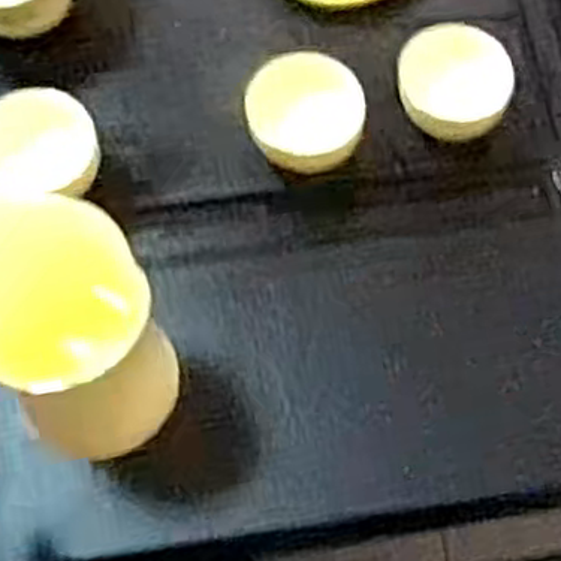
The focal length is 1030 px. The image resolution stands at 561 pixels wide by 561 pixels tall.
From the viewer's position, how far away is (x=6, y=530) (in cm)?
47.3

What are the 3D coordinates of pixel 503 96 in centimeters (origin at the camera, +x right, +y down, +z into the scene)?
(11.6, -9.6, 52.3)

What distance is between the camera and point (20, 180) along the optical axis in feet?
1.669

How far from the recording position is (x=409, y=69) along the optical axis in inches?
20.82

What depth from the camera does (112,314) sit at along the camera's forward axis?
419mm

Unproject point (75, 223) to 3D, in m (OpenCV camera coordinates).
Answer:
(-0.081, -0.023, 0.423)

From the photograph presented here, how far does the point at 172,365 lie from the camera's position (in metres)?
0.494

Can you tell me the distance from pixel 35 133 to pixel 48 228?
0.112 m

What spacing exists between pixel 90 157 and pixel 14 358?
140 millimetres

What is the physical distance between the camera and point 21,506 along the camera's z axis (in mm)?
479

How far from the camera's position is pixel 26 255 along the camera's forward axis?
420 millimetres

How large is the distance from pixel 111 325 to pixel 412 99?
209mm

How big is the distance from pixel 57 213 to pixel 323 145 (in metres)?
0.149

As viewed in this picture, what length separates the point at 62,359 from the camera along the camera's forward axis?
414 millimetres

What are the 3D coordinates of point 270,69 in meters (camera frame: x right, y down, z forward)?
(-0.005, -0.108, 0.526)

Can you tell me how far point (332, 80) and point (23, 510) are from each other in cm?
25.3

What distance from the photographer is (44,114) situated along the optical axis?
0.521 m
